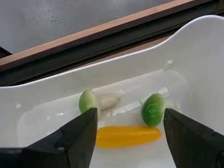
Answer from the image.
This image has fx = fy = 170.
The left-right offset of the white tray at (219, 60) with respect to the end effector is 6 cm to the right.
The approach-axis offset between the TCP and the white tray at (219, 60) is 2 cm.
